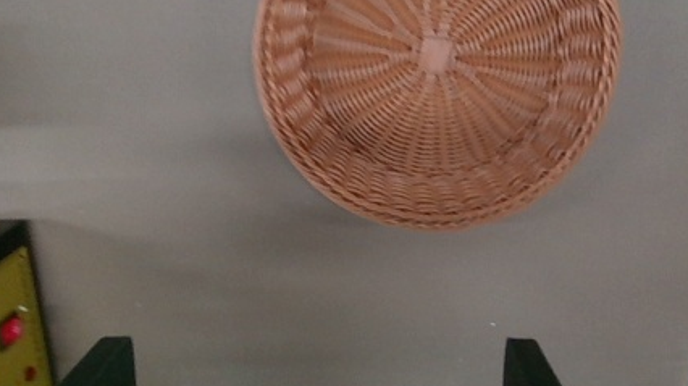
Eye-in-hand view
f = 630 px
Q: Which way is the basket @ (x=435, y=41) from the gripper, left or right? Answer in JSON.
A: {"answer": "right"}
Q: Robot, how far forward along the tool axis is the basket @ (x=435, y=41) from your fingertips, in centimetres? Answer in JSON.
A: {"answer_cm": 39.0}
